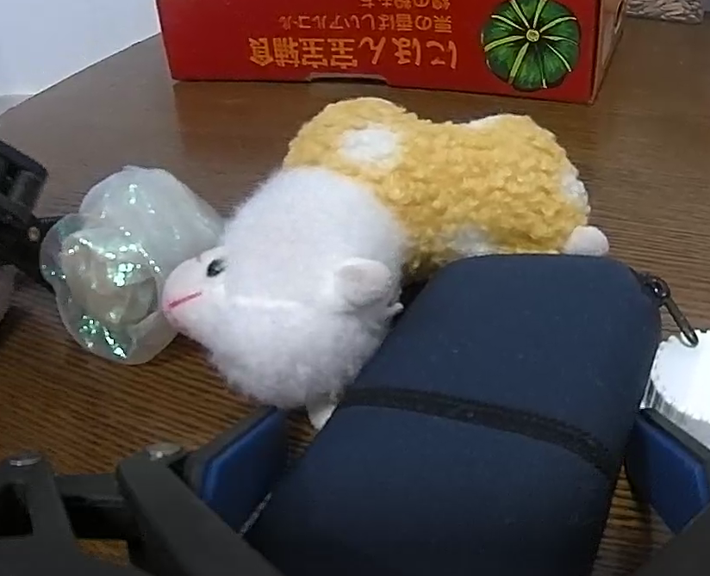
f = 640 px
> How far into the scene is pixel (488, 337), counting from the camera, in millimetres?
132 mm.
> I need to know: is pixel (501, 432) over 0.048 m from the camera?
Yes.
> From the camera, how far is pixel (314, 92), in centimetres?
41.1 cm.
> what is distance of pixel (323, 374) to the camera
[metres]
0.153 m.
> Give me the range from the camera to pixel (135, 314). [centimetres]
19.4 cm.
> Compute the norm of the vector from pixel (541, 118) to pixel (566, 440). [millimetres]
268 mm.
